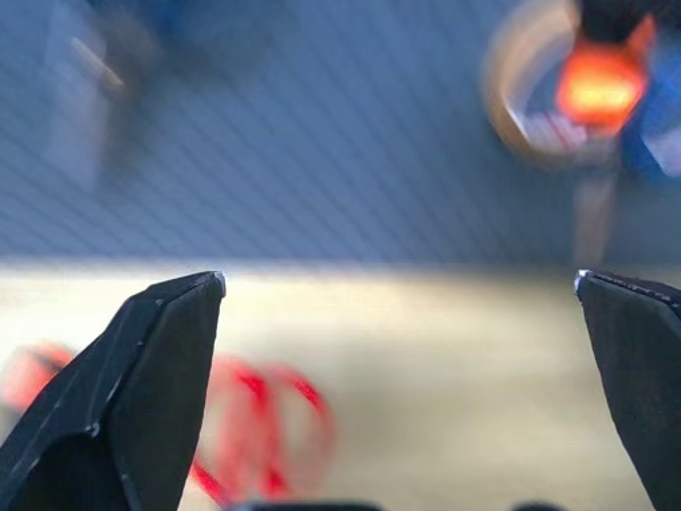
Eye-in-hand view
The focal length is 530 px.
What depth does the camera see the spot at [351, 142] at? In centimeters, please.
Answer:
~35.5 cm
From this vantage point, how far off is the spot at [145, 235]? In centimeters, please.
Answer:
~37.5 cm
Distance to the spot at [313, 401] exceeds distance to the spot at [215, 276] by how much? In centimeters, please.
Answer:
~23.9 cm
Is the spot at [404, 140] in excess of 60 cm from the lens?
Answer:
no
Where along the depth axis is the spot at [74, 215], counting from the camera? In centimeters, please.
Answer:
~34.9 cm
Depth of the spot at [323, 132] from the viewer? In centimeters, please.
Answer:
~34.4 cm
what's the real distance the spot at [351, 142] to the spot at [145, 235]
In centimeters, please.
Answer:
~15.8 cm
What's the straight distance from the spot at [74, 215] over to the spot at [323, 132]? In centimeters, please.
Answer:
~17.2 cm
